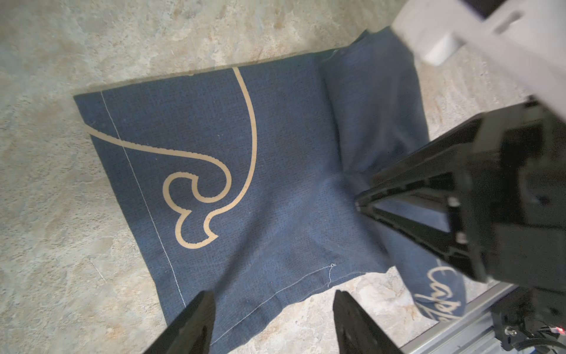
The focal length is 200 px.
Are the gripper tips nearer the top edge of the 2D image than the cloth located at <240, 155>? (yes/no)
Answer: No
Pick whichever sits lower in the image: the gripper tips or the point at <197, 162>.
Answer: The gripper tips
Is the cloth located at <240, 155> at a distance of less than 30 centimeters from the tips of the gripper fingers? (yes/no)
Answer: Yes
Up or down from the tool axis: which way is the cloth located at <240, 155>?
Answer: Up
